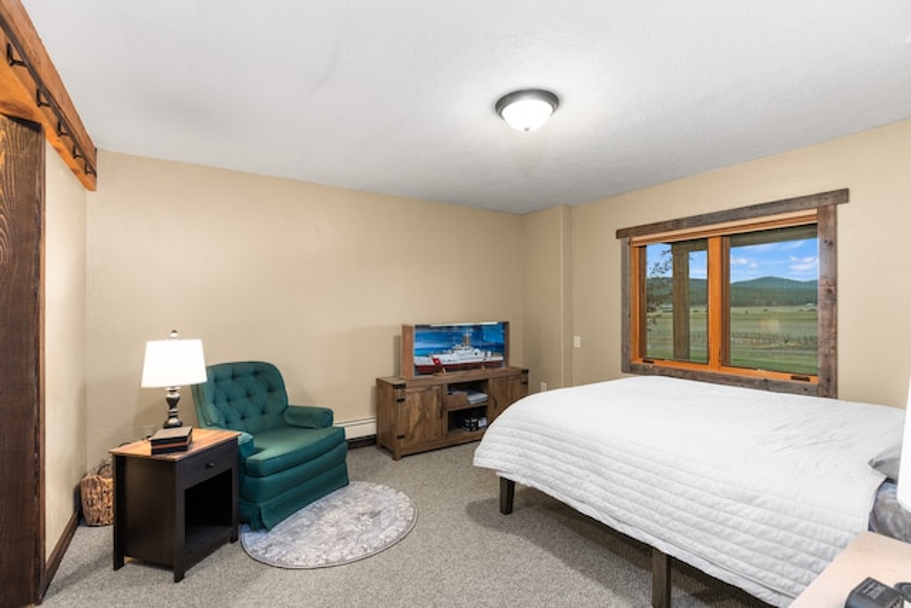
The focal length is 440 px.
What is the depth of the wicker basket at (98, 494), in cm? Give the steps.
Endpoints: (101, 464), (104, 526)
Actual size ≈ 38.8 cm
Size in pixels = √((104 - 101)² + (526 - 464)²) = 62 px
Depth = focal length × actual size / size in pixels = 440 × 38.8 / 62 = 275.4 cm
